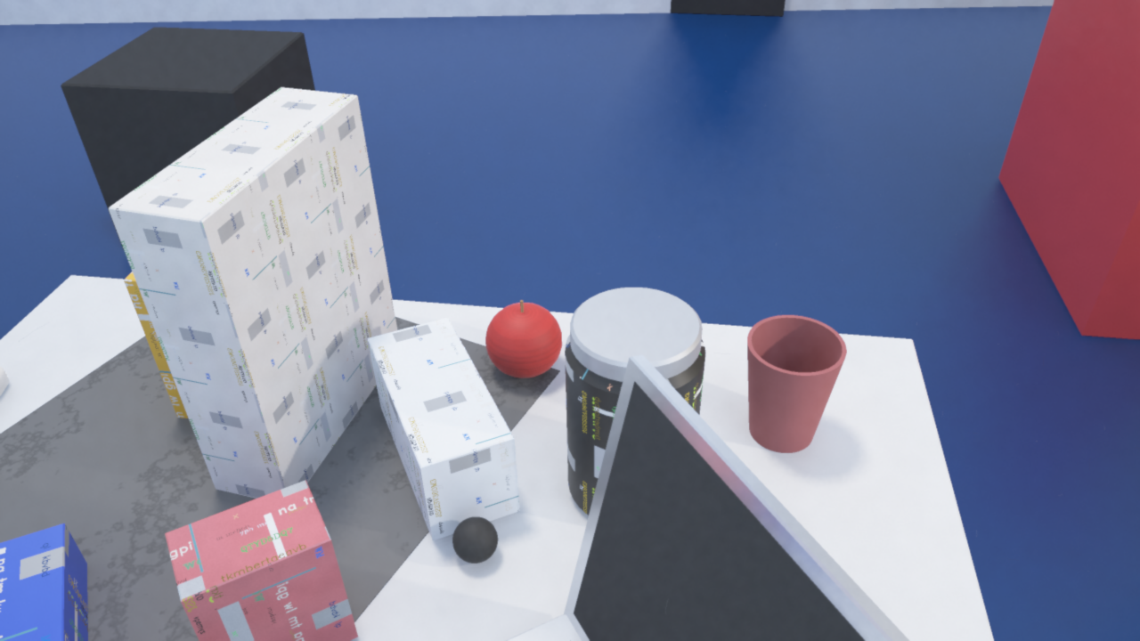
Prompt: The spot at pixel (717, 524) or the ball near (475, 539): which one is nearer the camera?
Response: the spot at pixel (717, 524)

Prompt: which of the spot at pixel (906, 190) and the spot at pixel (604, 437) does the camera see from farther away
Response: the spot at pixel (906, 190)

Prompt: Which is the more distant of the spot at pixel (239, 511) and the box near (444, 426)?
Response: the box near (444, 426)

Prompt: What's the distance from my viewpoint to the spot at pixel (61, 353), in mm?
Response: 733 mm

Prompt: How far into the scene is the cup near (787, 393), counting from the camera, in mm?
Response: 583 mm

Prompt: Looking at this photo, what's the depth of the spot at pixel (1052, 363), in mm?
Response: 1627 mm

